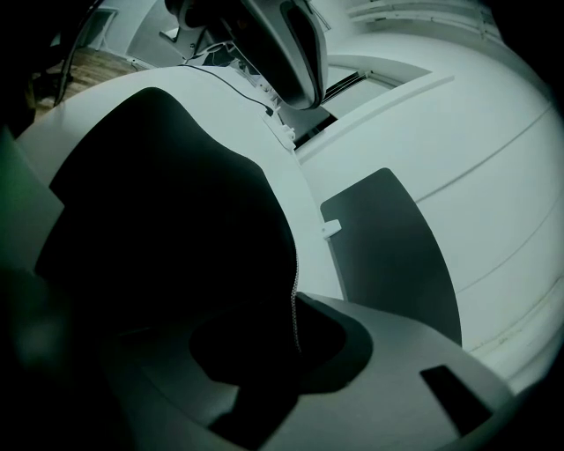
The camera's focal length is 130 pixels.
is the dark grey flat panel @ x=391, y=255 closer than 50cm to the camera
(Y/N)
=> Y.
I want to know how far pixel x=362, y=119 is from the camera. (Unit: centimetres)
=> 48.8cm.
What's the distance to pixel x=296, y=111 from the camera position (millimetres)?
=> 681mm.
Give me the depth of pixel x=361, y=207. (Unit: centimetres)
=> 33.6cm.
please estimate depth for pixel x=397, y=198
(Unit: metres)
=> 0.272m.
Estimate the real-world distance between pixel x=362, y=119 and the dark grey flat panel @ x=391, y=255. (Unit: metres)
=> 0.639m.
